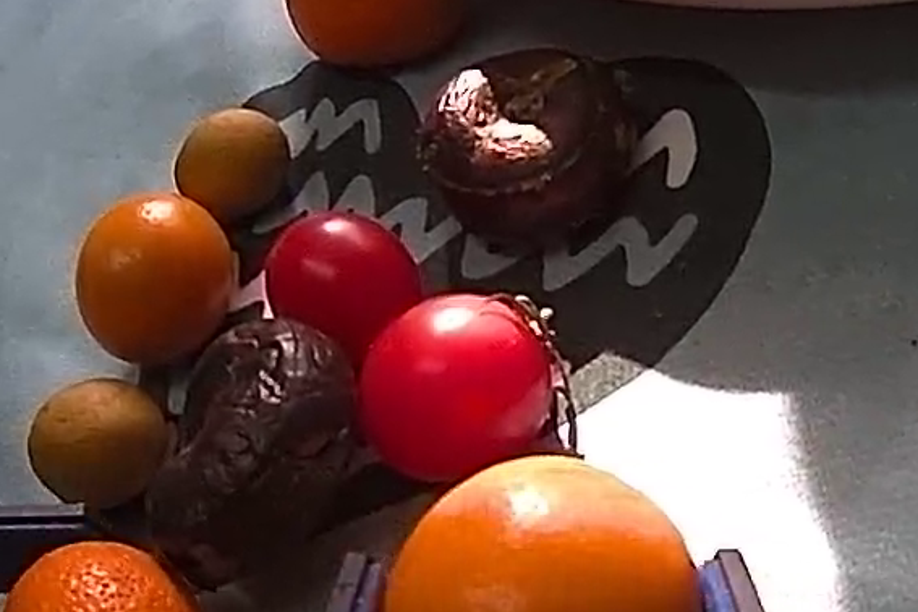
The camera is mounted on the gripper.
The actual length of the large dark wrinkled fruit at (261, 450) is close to 4.4 cm.
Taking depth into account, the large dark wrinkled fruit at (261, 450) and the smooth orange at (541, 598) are 6.2 cm apart.
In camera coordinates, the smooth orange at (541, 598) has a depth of 10.3 cm.
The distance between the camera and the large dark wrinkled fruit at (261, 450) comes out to 14.6 cm.
